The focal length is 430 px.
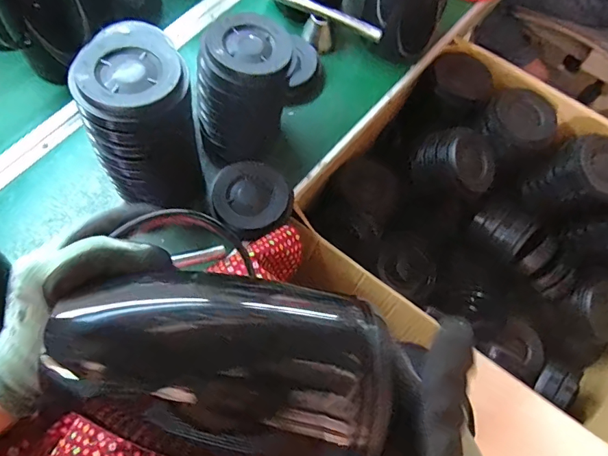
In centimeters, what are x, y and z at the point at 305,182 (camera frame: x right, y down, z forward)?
(0.0, -6.9, 67.1)

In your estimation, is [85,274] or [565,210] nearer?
[85,274]

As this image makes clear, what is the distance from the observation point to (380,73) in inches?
30.58

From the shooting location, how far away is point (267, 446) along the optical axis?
0.262 m

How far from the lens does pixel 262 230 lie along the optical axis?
0.615m

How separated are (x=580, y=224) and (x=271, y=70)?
637 millimetres

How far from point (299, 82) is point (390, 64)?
0.178 meters

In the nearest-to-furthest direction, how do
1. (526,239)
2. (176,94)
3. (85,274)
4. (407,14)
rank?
(85,274) < (176,94) < (407,14) < (526,239)

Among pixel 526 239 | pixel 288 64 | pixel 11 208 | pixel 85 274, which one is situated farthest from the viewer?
pixel 526 239

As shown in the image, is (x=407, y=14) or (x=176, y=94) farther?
(x=407, y=14)

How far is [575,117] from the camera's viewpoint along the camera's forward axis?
825mm

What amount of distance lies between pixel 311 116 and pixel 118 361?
53.4 cm

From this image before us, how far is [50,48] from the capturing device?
70.2 centimetres

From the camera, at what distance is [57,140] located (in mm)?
660

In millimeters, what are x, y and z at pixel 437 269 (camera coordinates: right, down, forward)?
(265, 85, 885)

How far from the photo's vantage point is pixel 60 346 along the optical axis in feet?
0.827

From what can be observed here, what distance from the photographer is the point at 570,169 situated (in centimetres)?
79.7

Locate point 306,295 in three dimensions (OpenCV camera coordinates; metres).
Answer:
(0.001, 0.047, 0.296)

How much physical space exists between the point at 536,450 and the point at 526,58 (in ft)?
4.181

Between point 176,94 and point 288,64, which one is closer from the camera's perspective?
point 176,94

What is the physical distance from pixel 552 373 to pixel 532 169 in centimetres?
36.2

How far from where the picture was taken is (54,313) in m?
0.253

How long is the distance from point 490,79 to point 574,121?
0.169 m
